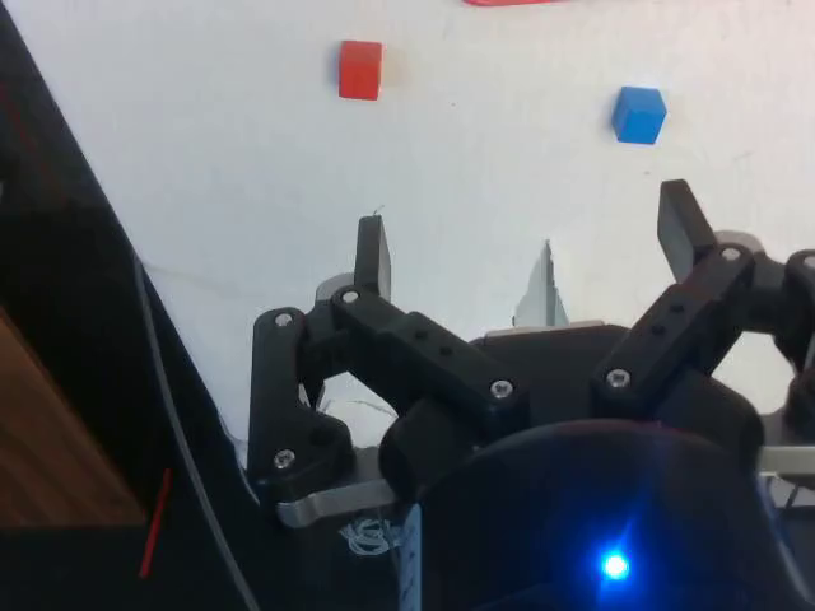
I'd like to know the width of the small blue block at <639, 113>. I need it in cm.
4.3 centimetres
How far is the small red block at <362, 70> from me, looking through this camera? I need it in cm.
54.8 centimetres
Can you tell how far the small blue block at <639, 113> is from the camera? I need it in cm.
56.8 centimetres
